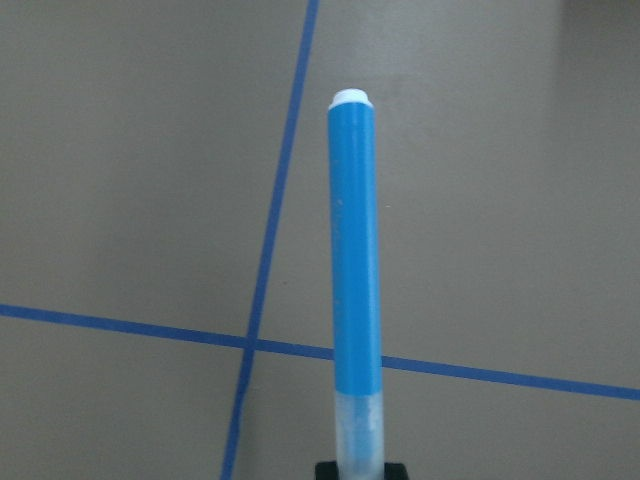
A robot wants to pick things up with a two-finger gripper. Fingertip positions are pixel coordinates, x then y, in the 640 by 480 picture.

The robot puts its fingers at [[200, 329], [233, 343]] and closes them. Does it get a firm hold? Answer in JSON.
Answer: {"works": false, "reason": "too_narrow"}

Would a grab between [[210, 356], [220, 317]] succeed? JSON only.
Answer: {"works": true}

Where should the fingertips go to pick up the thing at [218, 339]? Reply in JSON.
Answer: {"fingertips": [[214, 353], [219, 319]]}

